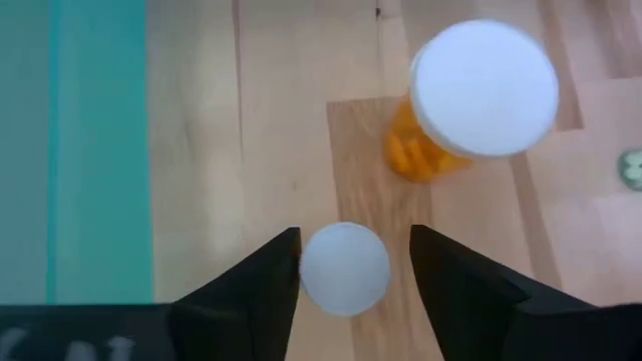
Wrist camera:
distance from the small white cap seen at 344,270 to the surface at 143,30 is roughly 165 millimetres
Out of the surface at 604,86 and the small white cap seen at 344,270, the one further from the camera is the surface at 604,86.
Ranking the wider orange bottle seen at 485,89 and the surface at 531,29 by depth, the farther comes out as the surface at 531,29.
